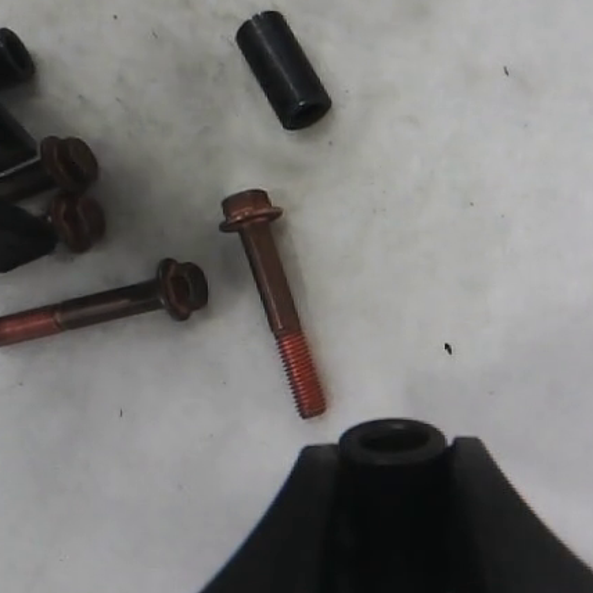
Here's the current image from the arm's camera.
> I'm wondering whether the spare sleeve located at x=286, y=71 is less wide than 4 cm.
yes
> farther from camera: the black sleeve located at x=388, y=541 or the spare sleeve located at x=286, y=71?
I'd go with the spare sleeve.
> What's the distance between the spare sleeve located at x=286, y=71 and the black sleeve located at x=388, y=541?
Best guess: 14.9 cm.
